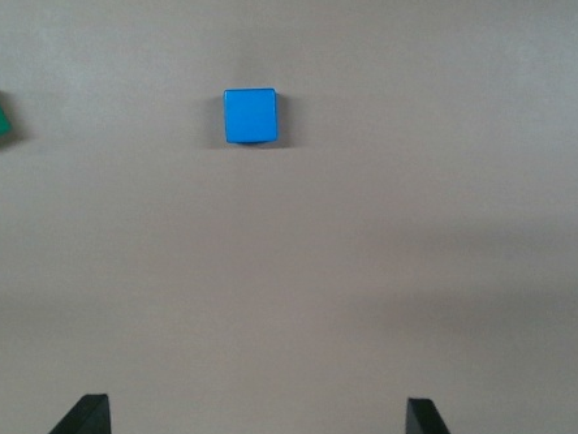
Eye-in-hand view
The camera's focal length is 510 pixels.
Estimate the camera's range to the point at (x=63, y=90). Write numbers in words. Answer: Fifty-three centimetres
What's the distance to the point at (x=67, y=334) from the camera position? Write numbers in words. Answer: Fifty-eight centimetres
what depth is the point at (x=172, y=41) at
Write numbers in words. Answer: Fifty-two centimetres
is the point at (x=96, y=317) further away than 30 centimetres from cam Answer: Yes
